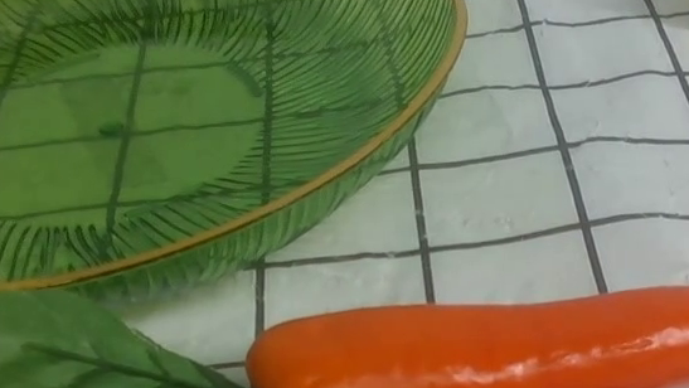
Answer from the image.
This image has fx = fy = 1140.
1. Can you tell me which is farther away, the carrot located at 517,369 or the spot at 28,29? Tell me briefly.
The spot at 28,29, by depth.
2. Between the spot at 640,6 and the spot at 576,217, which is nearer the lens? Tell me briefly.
the spot at 576,217
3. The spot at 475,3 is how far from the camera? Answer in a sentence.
The depth is 464 mm.
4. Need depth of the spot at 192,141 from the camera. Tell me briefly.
Looks like 410 mm.
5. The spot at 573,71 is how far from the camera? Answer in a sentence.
The depth is 417 mm.
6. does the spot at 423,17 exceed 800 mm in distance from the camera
no
